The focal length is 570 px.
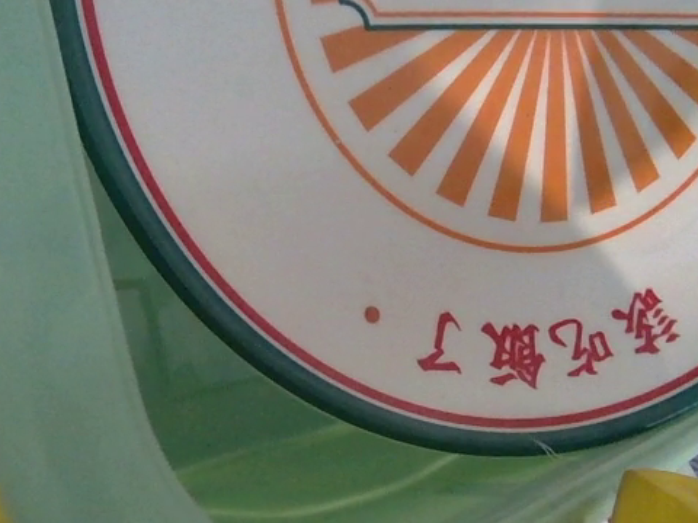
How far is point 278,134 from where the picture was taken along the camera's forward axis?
3.91 inches

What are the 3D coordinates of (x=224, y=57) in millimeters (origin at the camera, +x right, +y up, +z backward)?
(-21, 34, -95)

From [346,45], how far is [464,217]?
1.51 inches

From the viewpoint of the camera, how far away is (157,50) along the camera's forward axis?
0.297 ft

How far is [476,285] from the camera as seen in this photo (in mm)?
111

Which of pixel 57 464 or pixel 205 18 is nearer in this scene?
pixel 57 464

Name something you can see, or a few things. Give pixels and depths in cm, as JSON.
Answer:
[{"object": "plate", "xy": [467, 225], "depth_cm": 11.1}]

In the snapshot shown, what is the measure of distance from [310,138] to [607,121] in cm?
6.3

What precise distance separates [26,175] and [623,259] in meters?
0.110

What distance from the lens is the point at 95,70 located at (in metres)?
0.087

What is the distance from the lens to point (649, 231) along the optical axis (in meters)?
0.121

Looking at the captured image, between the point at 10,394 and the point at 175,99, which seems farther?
the point at 175,99

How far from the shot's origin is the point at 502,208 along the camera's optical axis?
114 millimetres

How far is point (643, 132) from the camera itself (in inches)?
4.73

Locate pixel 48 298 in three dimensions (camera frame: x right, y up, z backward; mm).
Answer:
(-35, -4, -66)

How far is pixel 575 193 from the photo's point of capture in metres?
0.118

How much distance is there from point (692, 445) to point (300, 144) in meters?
0.103

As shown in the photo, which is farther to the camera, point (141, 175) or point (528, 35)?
point (528, 35)
